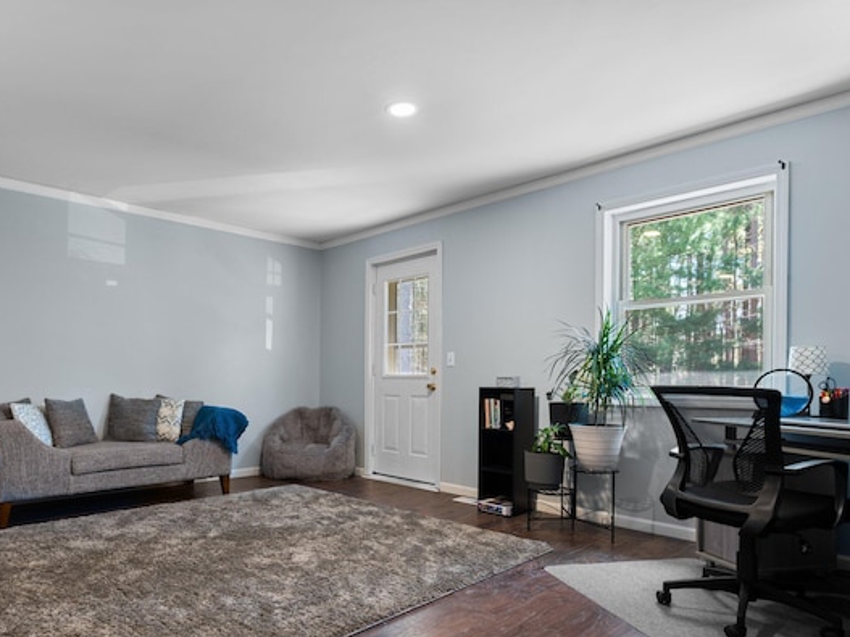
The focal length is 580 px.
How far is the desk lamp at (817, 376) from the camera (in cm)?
297.5
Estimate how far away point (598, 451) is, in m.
3.625
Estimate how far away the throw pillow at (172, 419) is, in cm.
483.4
